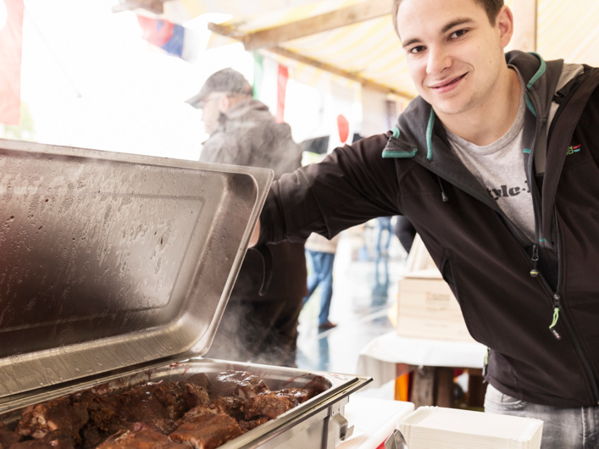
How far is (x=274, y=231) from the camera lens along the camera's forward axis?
6.49 feet

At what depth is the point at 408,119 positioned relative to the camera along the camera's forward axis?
2.16m

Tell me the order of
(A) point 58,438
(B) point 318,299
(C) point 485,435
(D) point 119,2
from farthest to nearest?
(B) point 318,299 > (D) point 119,2 > (C) point 485,435 > (A) point 58,438

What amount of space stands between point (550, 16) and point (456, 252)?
5579mm

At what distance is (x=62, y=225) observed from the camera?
130 centimetres

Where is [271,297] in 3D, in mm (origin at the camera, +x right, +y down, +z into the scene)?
(-164, 428, 3275)

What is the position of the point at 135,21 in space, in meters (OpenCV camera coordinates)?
(-1.22, -1.50, 4.11)

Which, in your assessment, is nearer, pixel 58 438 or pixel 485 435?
pixel 58 438

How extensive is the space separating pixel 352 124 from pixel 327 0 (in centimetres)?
220

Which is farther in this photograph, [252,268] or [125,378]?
[252,268]

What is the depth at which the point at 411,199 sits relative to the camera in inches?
83.9

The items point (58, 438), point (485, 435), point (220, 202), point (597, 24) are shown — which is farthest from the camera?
point (597, 24)

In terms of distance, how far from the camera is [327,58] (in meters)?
7.10

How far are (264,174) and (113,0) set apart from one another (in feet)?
9.25

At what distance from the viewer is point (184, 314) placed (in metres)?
1.83

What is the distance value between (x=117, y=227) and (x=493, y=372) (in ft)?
5.02

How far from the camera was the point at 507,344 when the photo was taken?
2024 millimetres

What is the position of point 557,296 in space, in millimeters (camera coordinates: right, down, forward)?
(833, 234, 1854)

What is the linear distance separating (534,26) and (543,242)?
2.53 m

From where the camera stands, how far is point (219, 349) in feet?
9.66

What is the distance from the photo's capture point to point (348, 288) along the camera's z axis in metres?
11.9

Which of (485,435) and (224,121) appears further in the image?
(224,121)

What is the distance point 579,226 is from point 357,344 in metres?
5.31
